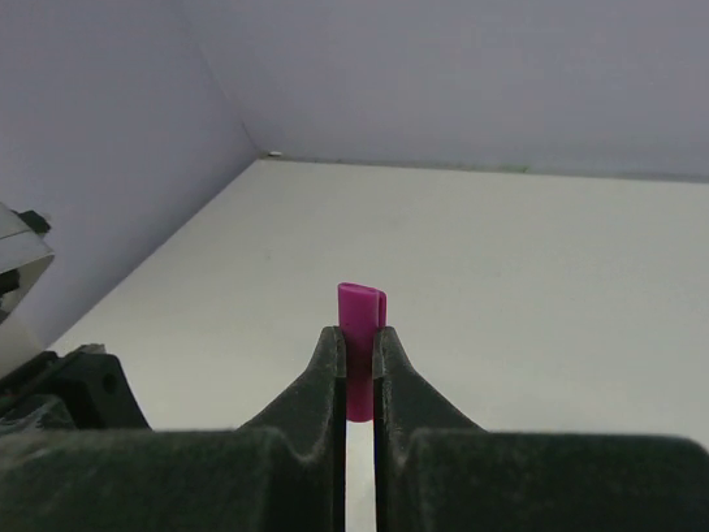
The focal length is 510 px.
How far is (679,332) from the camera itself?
0.403 metres

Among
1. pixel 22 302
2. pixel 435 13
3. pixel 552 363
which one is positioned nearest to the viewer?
pixel 552 363

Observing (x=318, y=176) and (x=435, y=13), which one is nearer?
(x=435, y=13)

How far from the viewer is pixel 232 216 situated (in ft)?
2.665

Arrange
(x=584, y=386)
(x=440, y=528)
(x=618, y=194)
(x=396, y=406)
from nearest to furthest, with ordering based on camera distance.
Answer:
(x=440, y=528), (x=396, y=406), (x=584, y=386), (x=618, y=194)

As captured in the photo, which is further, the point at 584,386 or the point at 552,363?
the point at 552,363

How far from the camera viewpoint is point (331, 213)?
0.721 meters

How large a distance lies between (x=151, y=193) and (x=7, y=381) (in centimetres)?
71.8

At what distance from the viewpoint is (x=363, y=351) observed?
12.9cm

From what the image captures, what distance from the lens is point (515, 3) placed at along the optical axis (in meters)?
0.542

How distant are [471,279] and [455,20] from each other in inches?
11.90

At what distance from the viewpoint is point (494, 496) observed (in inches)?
1.24

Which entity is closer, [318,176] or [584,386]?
[584,386]

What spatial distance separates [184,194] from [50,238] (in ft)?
0.731

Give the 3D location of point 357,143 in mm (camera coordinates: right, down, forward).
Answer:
(4, -194, 821)

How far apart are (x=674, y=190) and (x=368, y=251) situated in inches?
13.34

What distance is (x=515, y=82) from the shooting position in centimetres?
60.4

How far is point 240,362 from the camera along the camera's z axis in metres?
0.552

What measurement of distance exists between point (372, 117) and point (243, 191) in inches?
9.97

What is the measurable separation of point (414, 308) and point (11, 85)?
58.7cm

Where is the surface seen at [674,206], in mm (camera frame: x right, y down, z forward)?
(326, -61, 512)

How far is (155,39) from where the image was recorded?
796 mm

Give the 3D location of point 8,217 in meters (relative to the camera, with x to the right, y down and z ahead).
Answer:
(-0.099, -0.014, 0.147)
